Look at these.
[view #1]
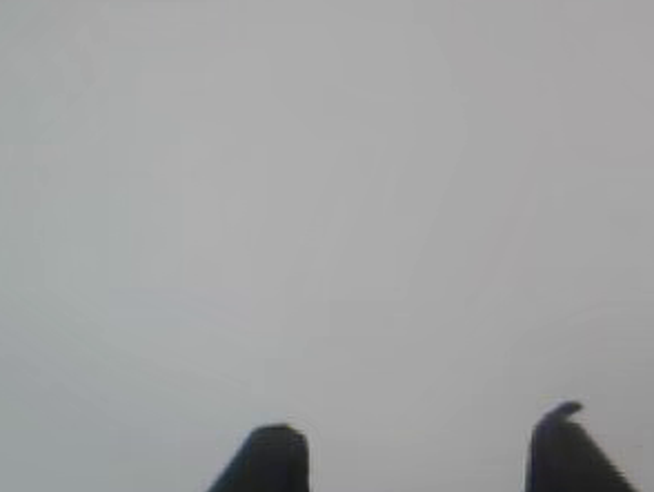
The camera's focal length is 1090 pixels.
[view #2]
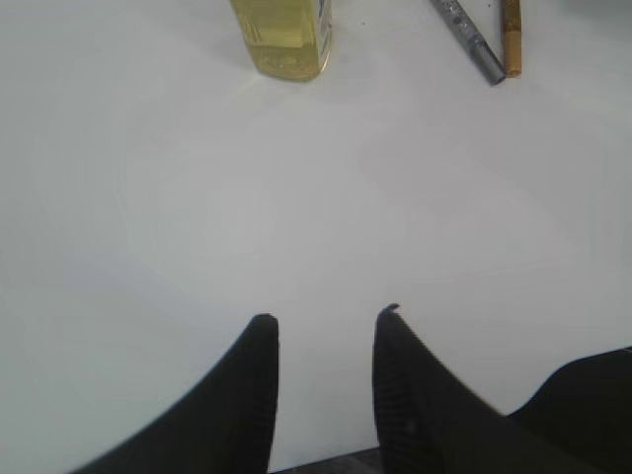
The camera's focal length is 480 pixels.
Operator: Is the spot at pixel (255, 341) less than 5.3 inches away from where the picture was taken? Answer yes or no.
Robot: yes
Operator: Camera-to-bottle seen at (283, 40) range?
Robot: 13.4 inches
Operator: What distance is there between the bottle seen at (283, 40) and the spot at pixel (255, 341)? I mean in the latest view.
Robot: 11.1 inches
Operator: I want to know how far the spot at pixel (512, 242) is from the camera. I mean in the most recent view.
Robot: 13.9 inches
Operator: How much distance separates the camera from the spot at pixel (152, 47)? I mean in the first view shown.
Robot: 15.1 inches
